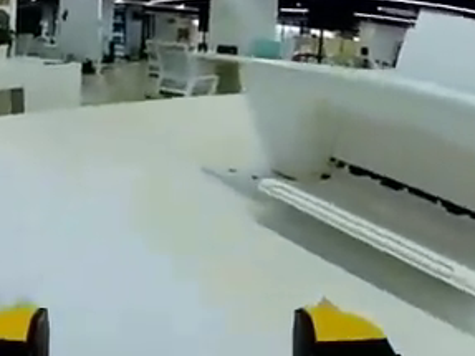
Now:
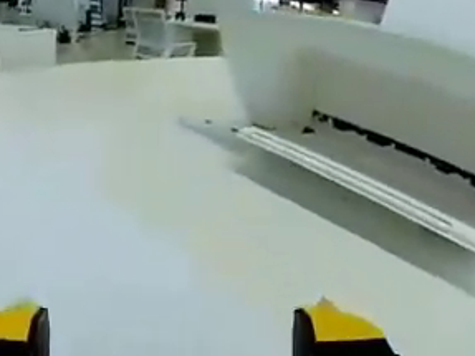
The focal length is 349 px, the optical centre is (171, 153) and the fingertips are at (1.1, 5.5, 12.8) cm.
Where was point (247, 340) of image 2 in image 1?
out of view
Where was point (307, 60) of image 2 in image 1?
[321, 112]
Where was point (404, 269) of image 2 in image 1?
[409, 310]
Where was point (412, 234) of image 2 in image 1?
[418, 279]
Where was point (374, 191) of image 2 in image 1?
[384, 240]
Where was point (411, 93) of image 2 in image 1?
[420, 141]
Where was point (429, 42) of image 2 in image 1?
[433, 95]
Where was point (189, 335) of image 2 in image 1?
out of view
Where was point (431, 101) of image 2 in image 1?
[438, 149]
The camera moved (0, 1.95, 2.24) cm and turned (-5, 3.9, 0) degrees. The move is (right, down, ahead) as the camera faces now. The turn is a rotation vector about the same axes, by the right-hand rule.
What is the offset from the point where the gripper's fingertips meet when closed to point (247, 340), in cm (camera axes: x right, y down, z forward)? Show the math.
Same point in image 1: out of view, so can't triangulate
Depth by eye ≈ 14.3 cm
Right of the camera ≈ 3.6 cm
Down from the camera ≈ 8.7 cm
From the fingertips = (right, down, depth) - fingertips = (3.6, 8.7, 14.3) - (1.1, 5.5, 12.8) = (2.5, 3.2, 1.5) cm
Would the fingertips close on that exact spot? no
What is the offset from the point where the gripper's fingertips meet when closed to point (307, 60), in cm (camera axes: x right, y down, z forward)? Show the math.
Same point in image 1: (321, 112)
Lens distortion: too large to triangulate
Depth by eye ≈ 31.0 cm
Right of the camera ≈ 13.1 cm
Down from the camera ≈ -9.0 cm
From the fingertips = (right, down, depth) - fingertips = (13.1, -9.0, 31.0) - (1.1, 5.5, 12.8) = (12.0, -14.5, 18.2) cm
Would the fingertips close on that exact spot? no
